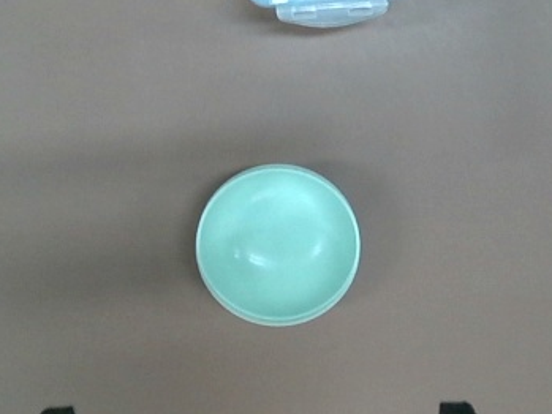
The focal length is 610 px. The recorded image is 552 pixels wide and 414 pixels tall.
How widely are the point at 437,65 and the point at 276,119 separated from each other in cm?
14.5

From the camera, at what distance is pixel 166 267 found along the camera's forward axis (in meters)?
0.560

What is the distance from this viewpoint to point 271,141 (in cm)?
53.3

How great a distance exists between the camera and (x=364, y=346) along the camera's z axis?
1.871 feet

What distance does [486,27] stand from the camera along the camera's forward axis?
505 millimetres

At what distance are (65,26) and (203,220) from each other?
7.88 inches

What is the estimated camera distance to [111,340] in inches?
22.70

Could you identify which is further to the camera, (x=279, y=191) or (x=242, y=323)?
(x=242, y=323)

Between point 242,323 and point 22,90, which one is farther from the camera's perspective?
point 242,323

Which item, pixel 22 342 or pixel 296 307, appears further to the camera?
pixel 22 342

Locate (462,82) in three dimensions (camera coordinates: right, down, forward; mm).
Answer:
(160, -106, 515)

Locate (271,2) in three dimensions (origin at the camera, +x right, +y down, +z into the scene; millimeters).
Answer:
(-3, -148, 437)

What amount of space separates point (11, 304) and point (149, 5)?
0.978 feet

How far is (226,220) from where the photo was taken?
1.757ft

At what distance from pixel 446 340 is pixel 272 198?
21.1 cm

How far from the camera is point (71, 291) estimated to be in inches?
22.34

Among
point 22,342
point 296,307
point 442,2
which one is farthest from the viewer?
point 22,342

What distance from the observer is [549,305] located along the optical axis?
1.822 feet

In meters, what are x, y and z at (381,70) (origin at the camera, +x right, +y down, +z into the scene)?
(0.090, -0.117, 0.516)

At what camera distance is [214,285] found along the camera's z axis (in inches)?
20.93

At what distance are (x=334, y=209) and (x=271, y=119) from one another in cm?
9.5

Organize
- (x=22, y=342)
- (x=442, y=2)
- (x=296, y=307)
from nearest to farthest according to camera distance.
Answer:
(x=442, y=2), (x=296, y=307), (x=22, y=342)

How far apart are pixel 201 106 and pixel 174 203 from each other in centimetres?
8.9
